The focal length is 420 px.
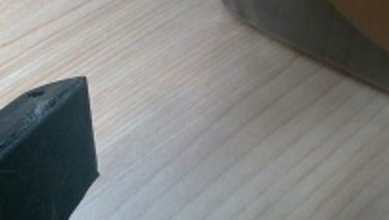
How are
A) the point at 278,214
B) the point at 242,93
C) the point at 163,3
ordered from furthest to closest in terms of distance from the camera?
the point at 163,3 > the point at 242,93 > the point at 278,214

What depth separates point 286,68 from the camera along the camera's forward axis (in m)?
0.163

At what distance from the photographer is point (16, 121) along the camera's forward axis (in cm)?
7.5

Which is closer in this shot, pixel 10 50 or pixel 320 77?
pixel 320 77

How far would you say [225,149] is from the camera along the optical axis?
0.507 ft

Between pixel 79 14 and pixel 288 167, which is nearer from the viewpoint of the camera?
pixel 288 167

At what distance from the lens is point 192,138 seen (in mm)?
159

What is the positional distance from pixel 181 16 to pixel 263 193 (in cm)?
8.6

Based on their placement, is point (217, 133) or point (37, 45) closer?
point (217, 133)

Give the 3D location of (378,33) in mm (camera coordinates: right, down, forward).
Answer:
(58, -24, 124)

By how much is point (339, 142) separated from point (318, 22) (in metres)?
0.044

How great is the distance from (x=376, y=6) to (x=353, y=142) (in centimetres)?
5.3

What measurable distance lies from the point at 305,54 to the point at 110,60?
0.082 metres

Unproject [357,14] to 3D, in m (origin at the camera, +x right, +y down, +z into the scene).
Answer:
(0.051, -0.030, 0.122)

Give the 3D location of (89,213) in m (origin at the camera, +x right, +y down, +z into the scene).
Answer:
(-0.036, 0.036, 0.155)

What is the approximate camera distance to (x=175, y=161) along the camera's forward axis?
15.7 centimetres

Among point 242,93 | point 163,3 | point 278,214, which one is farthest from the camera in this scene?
point 163,3

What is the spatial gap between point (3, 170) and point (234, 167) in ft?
0.312

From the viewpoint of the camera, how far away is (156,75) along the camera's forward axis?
174 millimetres

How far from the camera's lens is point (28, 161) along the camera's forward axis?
0.073 meters

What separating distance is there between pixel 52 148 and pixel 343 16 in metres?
0.095

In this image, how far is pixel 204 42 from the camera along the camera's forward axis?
176 millimetres

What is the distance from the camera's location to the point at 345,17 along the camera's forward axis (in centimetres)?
12.7
